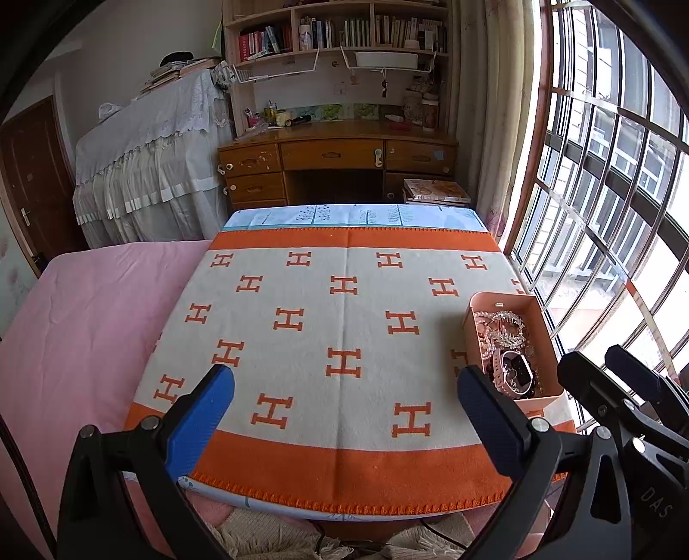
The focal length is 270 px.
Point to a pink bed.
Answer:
[86, 327]

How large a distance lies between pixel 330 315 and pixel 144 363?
18.77 inches

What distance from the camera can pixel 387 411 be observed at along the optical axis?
29.6cm

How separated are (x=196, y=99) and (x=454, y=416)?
5.418 ft

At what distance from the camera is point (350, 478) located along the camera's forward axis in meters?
0.239

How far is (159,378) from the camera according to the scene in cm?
32.8

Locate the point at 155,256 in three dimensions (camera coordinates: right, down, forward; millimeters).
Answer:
(-678, -129, 777)

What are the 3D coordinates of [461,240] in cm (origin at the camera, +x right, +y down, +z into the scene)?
(26.3, -11.5, 53.7)

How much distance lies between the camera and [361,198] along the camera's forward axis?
1391 mm

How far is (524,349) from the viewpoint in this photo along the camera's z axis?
329mm

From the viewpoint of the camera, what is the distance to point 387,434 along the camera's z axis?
0.275 meters

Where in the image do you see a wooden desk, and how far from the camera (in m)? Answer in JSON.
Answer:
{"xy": [336, 155], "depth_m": 1.120}

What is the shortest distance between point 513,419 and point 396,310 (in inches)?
13.49

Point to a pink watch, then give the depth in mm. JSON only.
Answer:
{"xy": [512, 374], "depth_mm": 302}

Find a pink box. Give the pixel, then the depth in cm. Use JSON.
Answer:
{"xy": [543, 359], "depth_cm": 29.7}

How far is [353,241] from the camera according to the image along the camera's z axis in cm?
54.3

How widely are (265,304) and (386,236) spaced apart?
290 mm

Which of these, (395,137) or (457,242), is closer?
(457,242)

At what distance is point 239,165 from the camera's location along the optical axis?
3.845 feet

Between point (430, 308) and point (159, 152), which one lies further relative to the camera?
point (159, 152)

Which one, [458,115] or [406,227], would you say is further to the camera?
[458,115]
